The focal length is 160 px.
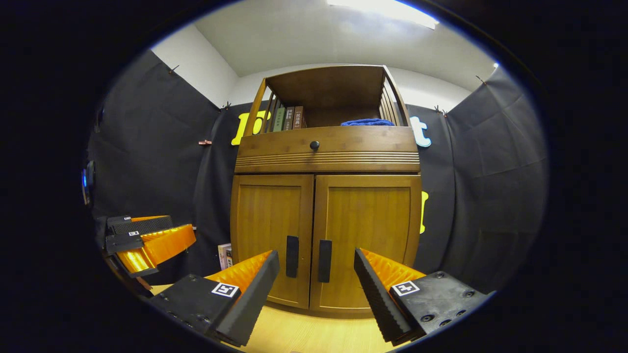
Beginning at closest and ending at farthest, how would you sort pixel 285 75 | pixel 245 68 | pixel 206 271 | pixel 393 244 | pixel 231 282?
pixel 231 282 < pixel 393 244 < pixel 285 75 < pixel 206 271 < pixel 245 68

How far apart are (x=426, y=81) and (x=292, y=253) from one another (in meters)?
2.135

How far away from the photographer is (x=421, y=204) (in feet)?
1.013

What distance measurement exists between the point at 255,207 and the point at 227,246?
1.111 ft

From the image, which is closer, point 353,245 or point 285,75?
point 353,245

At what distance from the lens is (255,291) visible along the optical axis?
7.3 centimetres

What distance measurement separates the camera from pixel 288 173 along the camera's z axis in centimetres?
41.6

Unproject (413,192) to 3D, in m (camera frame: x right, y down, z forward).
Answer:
(0.235, 0.034, 0.320)

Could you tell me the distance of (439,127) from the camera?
813mm

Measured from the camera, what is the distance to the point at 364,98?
0.708 m

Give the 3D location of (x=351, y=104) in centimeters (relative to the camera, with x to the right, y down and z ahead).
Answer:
(20.6, -48.7, 77.1)

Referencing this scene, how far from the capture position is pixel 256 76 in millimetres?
1579

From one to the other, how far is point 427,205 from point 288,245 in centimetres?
82.3

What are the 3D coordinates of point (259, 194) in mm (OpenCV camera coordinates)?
(-158, 46, 424)

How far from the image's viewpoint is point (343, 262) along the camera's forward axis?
0.339m

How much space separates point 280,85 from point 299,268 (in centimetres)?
88.1

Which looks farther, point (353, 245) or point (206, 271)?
point (206, 271)

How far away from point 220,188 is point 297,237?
86.4 cm

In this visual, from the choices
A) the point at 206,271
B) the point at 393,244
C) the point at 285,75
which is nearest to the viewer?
the point at 393,244

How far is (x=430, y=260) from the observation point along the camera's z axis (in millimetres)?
666

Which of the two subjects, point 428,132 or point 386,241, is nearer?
point 386,241

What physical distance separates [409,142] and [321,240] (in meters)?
0.355

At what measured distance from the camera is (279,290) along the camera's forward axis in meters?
0.361
